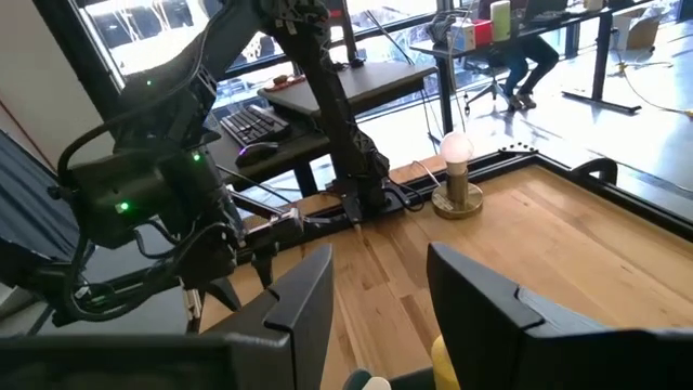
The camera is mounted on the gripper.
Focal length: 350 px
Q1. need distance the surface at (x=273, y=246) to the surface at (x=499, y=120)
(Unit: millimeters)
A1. I'd say 3088 mm.

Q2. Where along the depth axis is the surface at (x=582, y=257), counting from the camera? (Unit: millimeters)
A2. Roughly 510 mm.

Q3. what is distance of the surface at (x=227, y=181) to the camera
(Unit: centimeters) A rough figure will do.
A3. Roughly 90 cm from the viewpoint.

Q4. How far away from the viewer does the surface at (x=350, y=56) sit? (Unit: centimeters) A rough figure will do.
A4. 149 cm, roughly.

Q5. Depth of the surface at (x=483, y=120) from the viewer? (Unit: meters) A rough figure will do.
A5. Depth: 3.17 m.

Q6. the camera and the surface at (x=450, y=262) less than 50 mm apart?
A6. no

